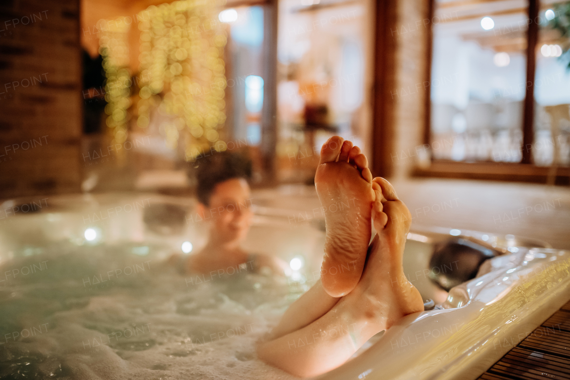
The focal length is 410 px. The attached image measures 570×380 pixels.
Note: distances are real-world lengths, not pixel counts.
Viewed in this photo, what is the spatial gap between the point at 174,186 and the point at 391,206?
295cm

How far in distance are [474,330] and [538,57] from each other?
17.2ft

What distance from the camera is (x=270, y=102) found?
3.84 metres

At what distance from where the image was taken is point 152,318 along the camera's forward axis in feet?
4.42

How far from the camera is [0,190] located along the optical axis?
2434 millimetres

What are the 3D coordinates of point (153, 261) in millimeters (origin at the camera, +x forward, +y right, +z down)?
(1892, -609, 330)

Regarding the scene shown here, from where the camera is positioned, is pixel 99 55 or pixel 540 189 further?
pixel 540 189

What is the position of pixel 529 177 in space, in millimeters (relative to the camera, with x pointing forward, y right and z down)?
(4699, 2807, -148)

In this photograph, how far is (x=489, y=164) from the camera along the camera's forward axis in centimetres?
518

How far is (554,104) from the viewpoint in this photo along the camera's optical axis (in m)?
3.32

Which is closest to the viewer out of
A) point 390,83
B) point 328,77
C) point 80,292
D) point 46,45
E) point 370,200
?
point 370,200

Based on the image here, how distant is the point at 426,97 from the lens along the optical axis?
5.53m

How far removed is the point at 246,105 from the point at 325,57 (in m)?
2.61

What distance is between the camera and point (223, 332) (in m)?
1.22

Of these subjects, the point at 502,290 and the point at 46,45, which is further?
the point at 46,45

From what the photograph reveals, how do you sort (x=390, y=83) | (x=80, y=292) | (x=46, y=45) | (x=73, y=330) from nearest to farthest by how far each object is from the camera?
1. (x=73, y=330)
2. (x=80, y=292)
3. (x=46, y=45)
4. (x=390, y=83)

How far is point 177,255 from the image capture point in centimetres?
183

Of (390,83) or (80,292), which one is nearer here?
(80,292)

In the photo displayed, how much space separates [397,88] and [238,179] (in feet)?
12.3

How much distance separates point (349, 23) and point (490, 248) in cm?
566

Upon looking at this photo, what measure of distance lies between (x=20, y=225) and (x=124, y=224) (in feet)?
1.43

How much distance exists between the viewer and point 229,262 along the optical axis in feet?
5.53

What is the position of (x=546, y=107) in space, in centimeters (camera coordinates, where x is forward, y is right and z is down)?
(340, 217, -68)
